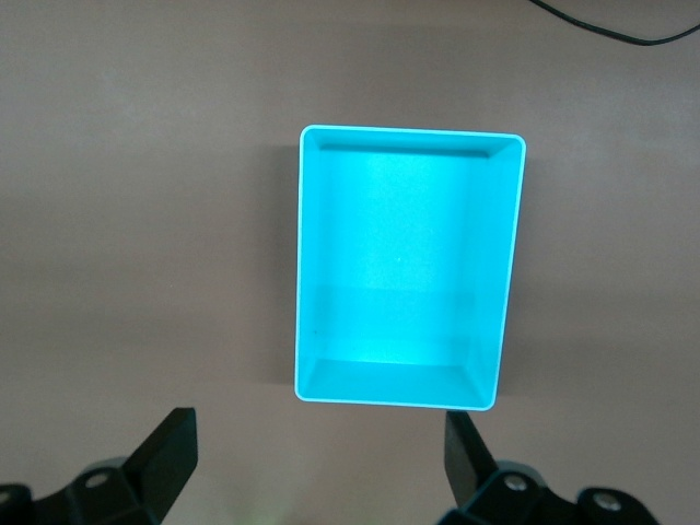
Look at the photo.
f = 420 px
Question: Which side would I find the bin at (503, 275) on relative to my fingers, left or right?
Answer: right

Question: How far does the camera sit from the bin at (503, 275)? A rough figure will do. Write numbers in words.
Answer: four hundred seventy-three millimetres

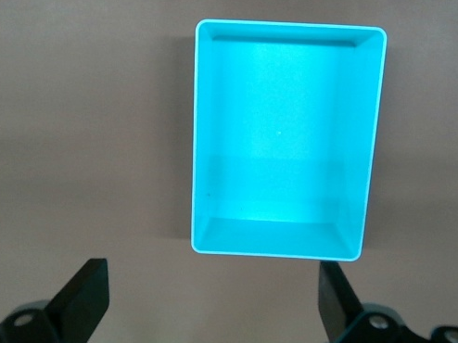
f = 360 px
Question: Which side would I find the bin at (289, 26) on relative to my fingers, left or right?
Answer: right

Question: How far does the camera sit from the bin at (289, 26)? A rough figure will do. Write numbers in words.
Answer: four hundred thirty-nine millimetres

